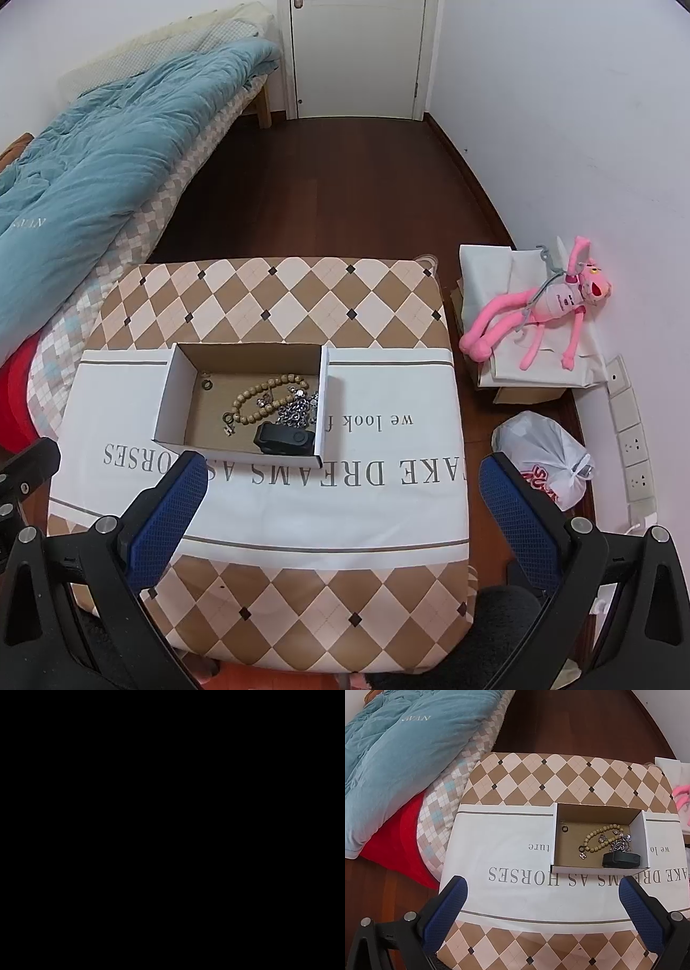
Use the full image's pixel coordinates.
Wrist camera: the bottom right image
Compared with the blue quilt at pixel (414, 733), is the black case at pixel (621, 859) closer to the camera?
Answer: Yes.
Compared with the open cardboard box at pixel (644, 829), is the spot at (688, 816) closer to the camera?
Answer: No.
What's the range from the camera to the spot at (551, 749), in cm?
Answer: 108.6 centimetres.
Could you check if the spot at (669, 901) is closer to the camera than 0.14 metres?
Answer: No.
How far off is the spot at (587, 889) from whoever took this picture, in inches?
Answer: 12.9 inches.
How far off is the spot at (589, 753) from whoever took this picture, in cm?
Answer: 103.2 centimetres.
